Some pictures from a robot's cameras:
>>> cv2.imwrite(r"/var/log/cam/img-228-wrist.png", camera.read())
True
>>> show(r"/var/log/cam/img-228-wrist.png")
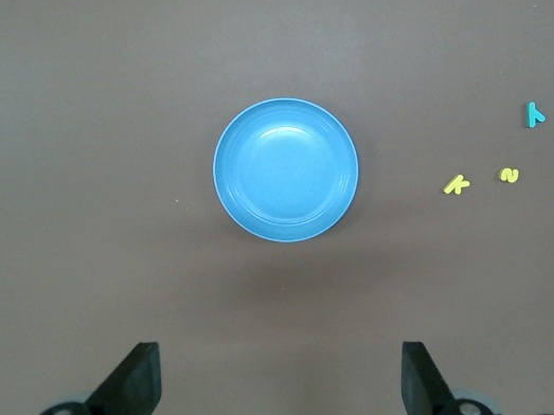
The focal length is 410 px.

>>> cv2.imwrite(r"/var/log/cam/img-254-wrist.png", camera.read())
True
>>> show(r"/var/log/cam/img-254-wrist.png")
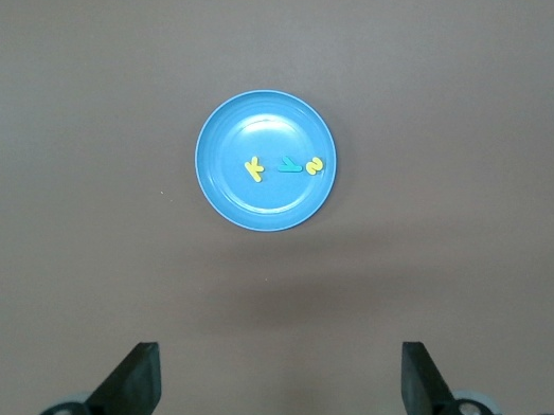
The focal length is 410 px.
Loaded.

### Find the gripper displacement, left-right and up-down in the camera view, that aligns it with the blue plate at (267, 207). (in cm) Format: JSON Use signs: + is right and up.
{"right_cm": -5, "up_cm": 1}

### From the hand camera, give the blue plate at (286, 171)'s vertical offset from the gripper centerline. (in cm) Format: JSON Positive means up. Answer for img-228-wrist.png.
{"up_cm": 6}

